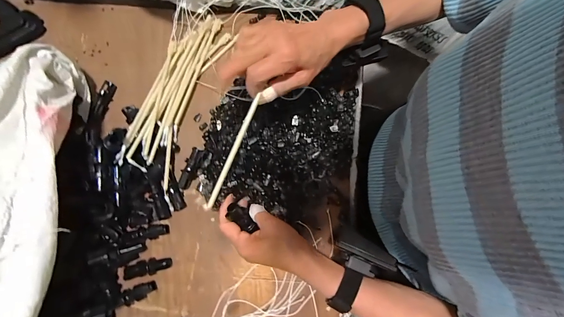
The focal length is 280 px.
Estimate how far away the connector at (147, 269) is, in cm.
42.5
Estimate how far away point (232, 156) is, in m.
0.33
